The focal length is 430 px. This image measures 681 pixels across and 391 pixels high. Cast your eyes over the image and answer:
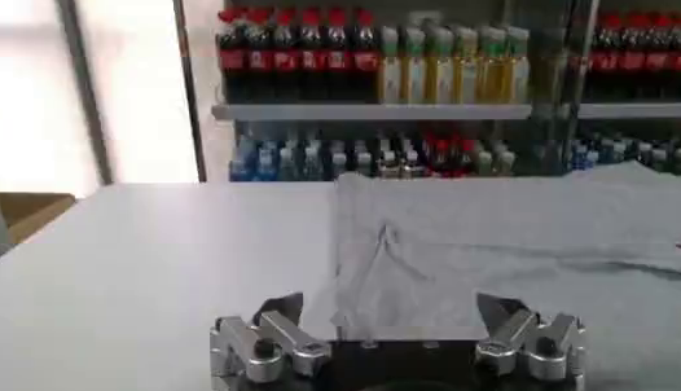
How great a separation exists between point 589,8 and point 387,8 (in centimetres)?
64.0

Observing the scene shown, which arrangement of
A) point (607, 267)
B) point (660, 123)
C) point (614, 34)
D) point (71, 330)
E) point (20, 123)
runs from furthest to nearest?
point (20, 123) > point (660, 123) > point (614, 34) > point (607, 267) > point (71, 330)

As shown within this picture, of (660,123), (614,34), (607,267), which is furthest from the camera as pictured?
(660,123)

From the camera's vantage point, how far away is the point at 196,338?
0.838 feet

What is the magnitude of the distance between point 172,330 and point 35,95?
1967 mm

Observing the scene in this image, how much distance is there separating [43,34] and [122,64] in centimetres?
29.7

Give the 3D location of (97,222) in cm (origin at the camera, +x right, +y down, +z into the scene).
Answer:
(-21.9, 2.4, 39.8)

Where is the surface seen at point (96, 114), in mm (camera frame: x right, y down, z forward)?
(-990, -330, 1794)

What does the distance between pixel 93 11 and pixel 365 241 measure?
1782 mm

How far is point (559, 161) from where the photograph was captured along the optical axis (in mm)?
1122

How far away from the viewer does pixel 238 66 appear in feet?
3.779

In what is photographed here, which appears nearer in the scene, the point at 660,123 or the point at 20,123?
the point at 660,123

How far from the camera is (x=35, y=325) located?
27.0 cm

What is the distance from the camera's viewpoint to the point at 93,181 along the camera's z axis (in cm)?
192.9

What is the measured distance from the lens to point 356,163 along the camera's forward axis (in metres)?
1.264

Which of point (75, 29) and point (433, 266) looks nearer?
point (433, 266)

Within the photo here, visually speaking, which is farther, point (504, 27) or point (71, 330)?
point (504, 27)

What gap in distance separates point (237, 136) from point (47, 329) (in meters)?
1.262

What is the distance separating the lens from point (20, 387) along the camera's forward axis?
0.226 meters

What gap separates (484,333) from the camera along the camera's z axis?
0.823ft

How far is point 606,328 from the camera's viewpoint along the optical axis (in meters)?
0.251

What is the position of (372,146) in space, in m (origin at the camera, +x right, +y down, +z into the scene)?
(0.104, -0.156, 1.368)

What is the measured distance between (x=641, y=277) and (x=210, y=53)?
113.9 cm
